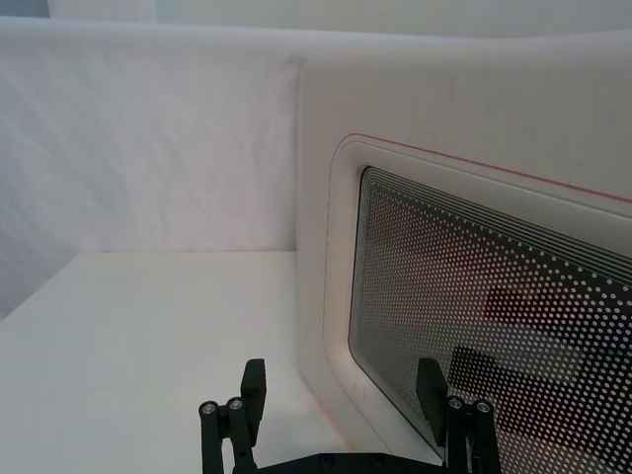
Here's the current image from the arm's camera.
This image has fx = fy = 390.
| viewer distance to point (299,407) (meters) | 0.31 |
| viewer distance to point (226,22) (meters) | 0.54 |
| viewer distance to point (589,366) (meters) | 0.12 |
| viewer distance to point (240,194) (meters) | 0.55 |
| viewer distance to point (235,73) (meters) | 0.48 |
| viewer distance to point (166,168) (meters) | 0.52 |
